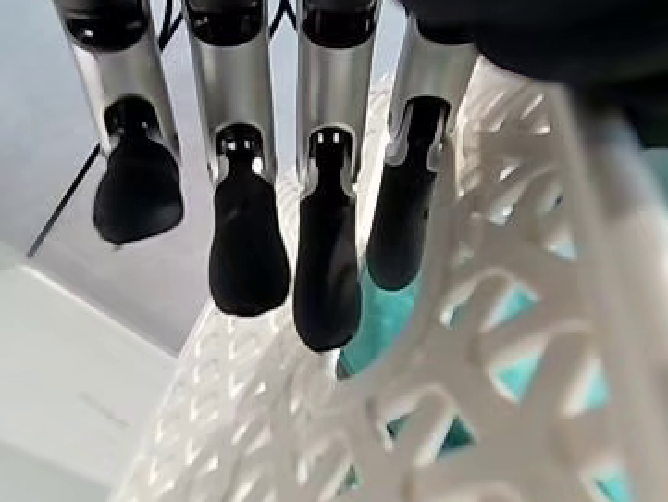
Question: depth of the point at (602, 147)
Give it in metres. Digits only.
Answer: 0.085

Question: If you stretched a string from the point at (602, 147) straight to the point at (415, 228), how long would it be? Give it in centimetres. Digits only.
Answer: 5.2

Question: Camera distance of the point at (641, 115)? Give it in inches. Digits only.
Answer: 3.3

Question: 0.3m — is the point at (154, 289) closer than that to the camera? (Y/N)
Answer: N

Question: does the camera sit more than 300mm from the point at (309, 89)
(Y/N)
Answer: N

